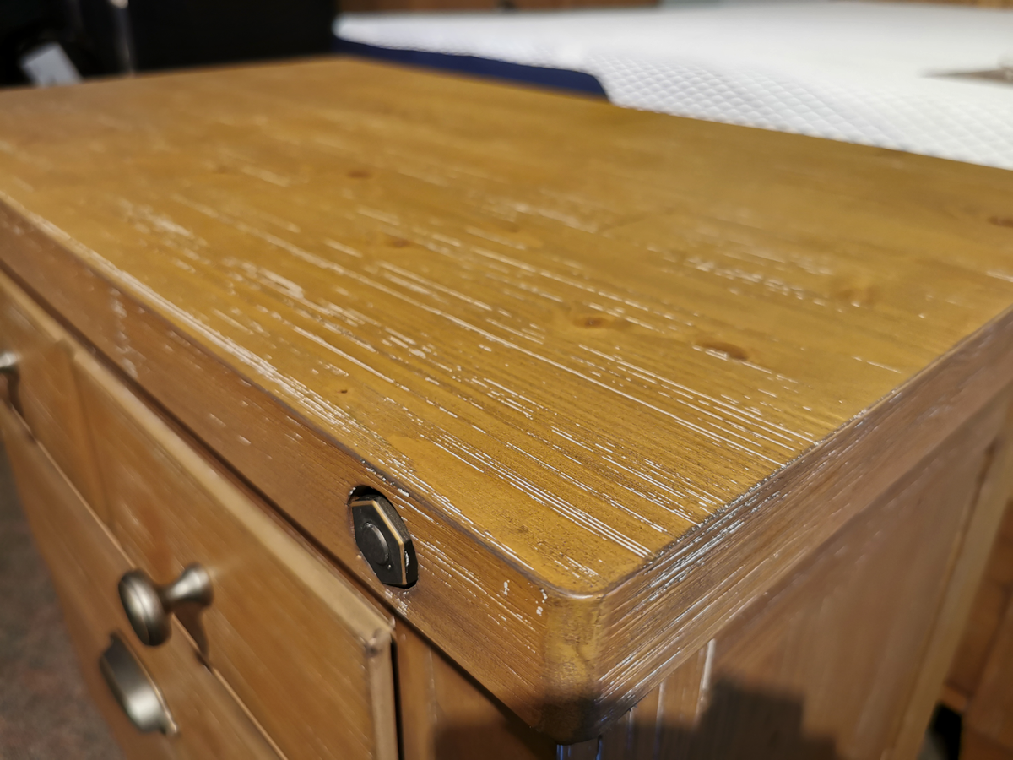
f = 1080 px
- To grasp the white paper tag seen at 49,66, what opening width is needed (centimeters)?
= 7.3
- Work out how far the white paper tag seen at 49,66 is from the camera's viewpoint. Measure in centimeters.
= 126.9
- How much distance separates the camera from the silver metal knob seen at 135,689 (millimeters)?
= 519
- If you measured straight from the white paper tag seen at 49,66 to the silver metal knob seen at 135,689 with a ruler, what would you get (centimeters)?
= 98.0
